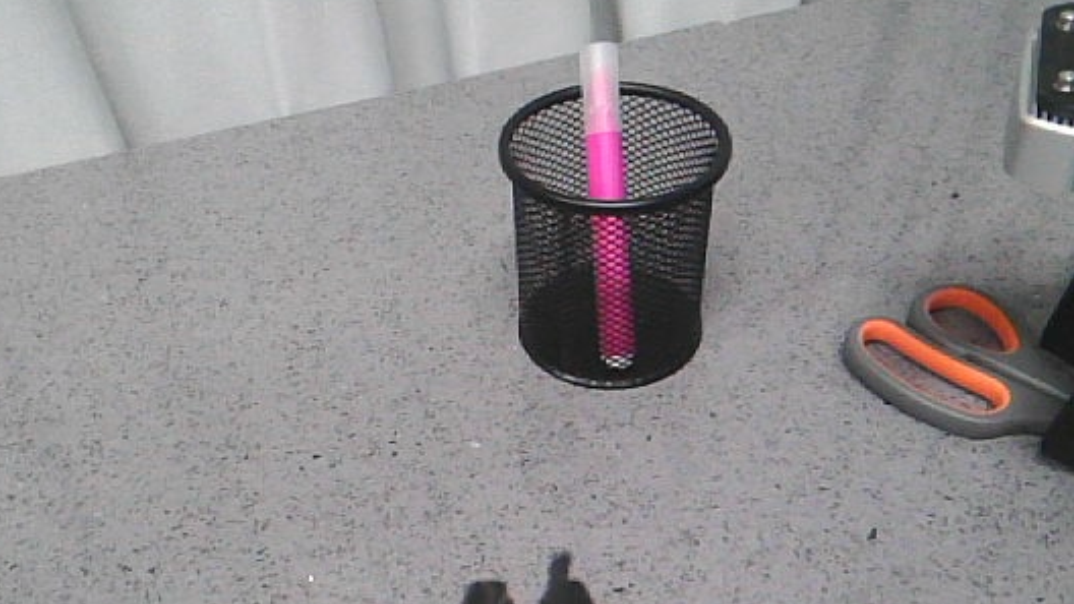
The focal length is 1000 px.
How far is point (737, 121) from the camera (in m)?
0.57
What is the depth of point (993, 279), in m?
0.46
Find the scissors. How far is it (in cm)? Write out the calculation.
Location: (957, 367)
Endpoints: (897, 321), (1049, 422)
Span in the image = √((1049 - 897)² + (422 - 321)²) = 182 px
Physical span ≈ 7.0 cm
Distance = focal length · physical span / span in the image = 1000 · 7.0 / 182 = 38.5 cm
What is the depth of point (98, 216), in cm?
51.8
